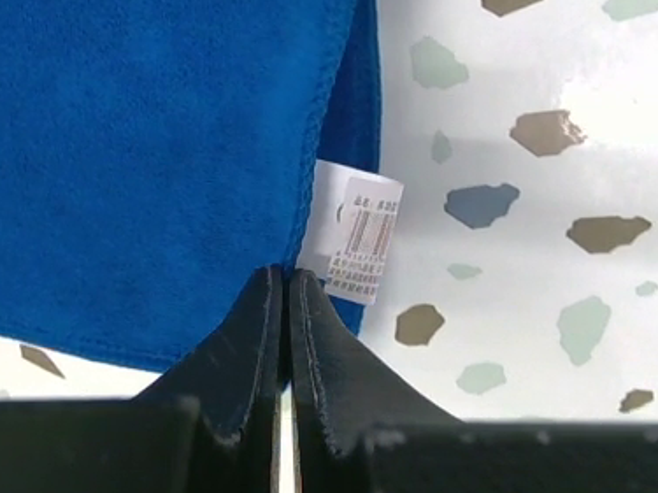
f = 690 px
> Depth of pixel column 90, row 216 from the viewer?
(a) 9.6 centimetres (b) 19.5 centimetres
b
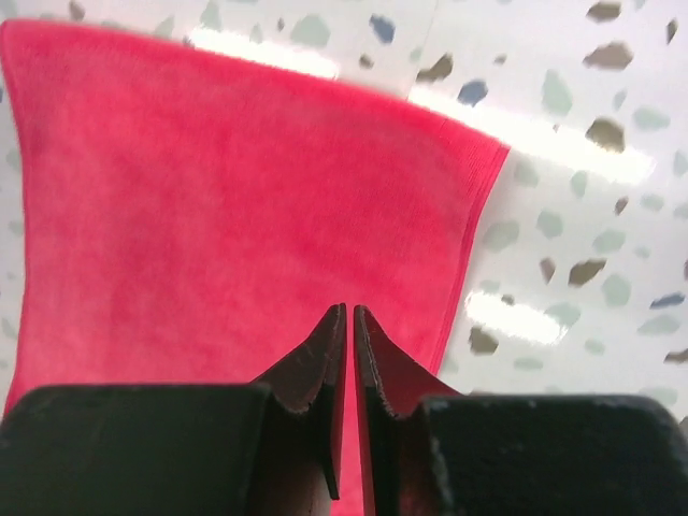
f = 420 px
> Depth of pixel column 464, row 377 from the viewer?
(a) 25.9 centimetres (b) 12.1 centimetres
a
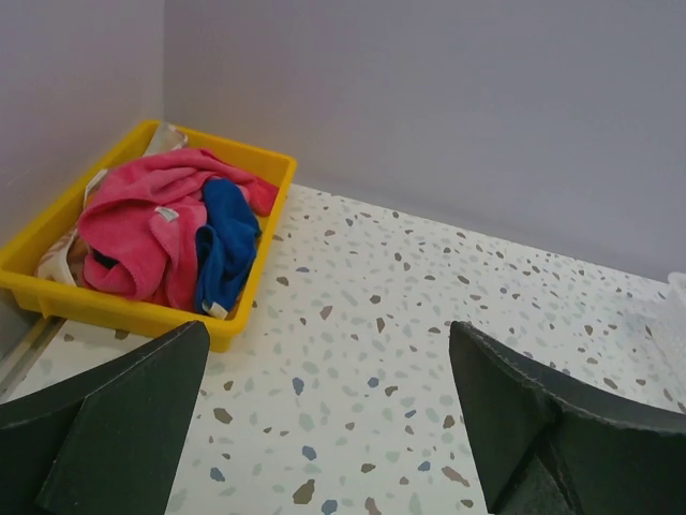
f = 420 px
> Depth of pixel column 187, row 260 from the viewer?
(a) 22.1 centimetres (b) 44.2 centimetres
b
